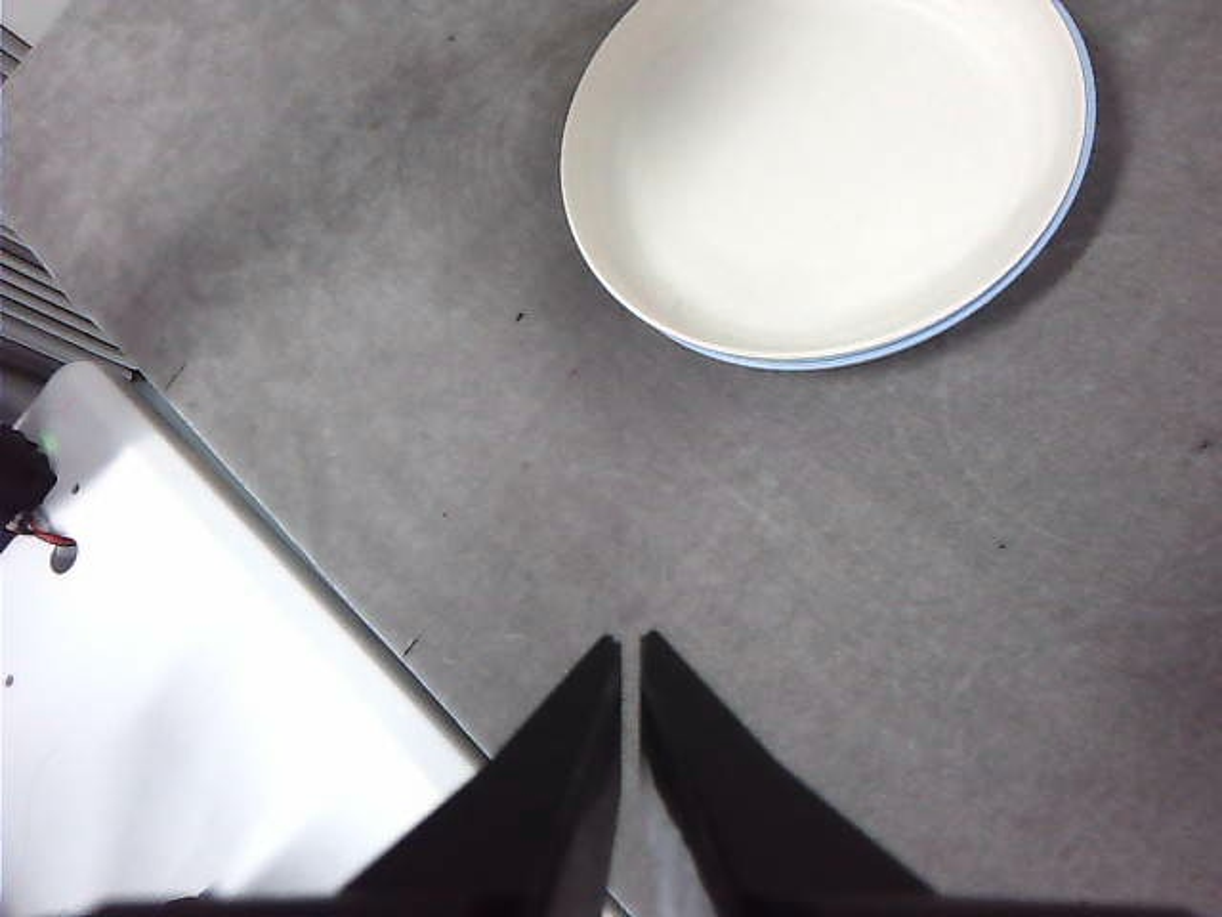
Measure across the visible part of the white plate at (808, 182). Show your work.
Real size ≈ 20.5 cm
Edges: (564, 184), (1079, 184)
Size in pixels = 1079 - 564 = 515 px
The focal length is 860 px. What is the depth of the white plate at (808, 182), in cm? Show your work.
Depth = focal length × real size / size in pixels = 860 × 20.5 / 515 = 34.2 cm
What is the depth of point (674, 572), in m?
0.343
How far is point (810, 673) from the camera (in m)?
0.314
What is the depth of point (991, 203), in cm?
33.0
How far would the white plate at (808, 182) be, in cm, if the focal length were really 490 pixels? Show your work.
Depth = focal length × real size / size in pixels = 490 × 20.5 / 515 = 19.5 cm
